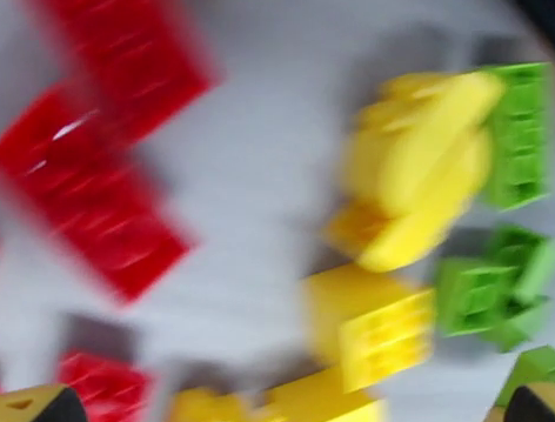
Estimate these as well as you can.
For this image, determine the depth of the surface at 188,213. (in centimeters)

16.8 cm

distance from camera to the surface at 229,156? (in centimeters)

17.0 cm

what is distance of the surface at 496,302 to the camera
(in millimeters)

215 mm

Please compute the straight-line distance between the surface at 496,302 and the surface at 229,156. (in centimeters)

14.3 cm

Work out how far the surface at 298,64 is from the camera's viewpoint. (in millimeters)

171 mm

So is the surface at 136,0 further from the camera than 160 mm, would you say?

no

